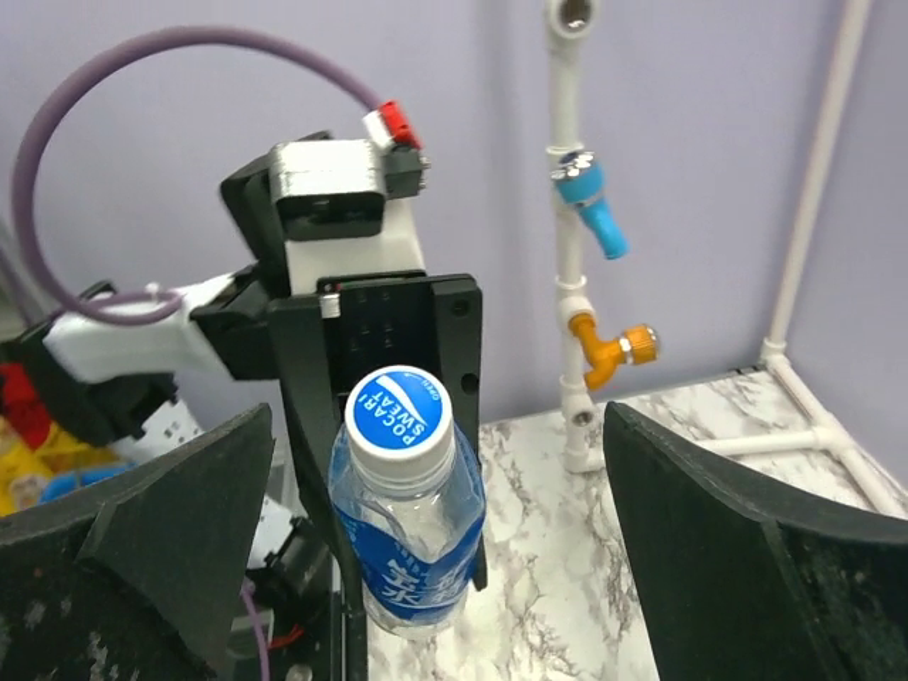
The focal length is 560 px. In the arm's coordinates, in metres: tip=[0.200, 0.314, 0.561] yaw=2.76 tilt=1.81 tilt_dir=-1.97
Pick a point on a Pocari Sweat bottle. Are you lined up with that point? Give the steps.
Pocari Sweat bottle: at (405, 483)
Spot straight below the gripper: (438, 430)
Gap right in the picture ~ -0.011 m
Gap up in the picture ~ -0.005 m
Picture right, in the arm's axes = (cos(yaw), sin(yaw)) = (cos(2.76), sin(2.76)) = (-0.928, 0.372)
Picture up, in the arm's axes = (-sin(yaw), cos(yaw)) = (-0.372, -0.928)
Move = gap right * picture right + gap up * picture up = -0.011 * (-0.928, 0.372) + (-0.005) * (-0.372, -0.928) = (0.012, 0.001) m
Target = tip + move = (0.200, 0.314) + (0.012, 0.001) = (0.212, 0.315) m
Distance to move = sqrt(0.012**2 + 0.001**2) = 0.012 m
Lined up (within 0.02 m)? 0.012 < 0.02, so yes
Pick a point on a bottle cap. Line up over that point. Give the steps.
Bottle cap: at (399, 417)
Spot straight below the gripper: (438, 430)
Gap right in the picture ~ -0.010 m
Gap up in the picture ~ 0.000 m
Picture right, in the arm's axes = (cos(yaw), sin(yaw)) = (cos(2.76), sin(2.76)) = (-0.928, 0.372)
Picture up, in the arm's axes = (-sin(yaw), cos(yaw)) = (-0.372, -0.928)
Move = gap right * picture right + gap up * picture up = -0.010 * (-0.928, 0.372) + 0.000 * (-0.372, -0.928) = (0.009, -0.004) m
Target = tip + move = (0.200, 0.314) + (0.009, -0.004) = (0.209, 0.310) m
Distance to move = sqrt(0.009**2 + (-0.004)**2) = 0.010 m
Lined up before the move (within 0.02 m)? 0.010 < 0.02, so yes
